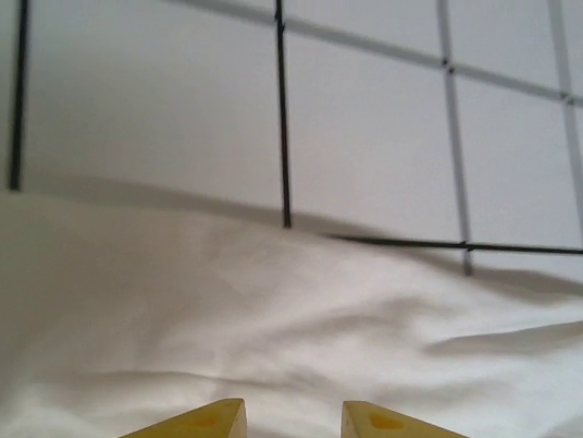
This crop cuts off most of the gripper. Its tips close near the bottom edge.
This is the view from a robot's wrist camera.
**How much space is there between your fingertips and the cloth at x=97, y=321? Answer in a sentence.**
Right now, the cloth is 8.6 cm from the gripper tips.

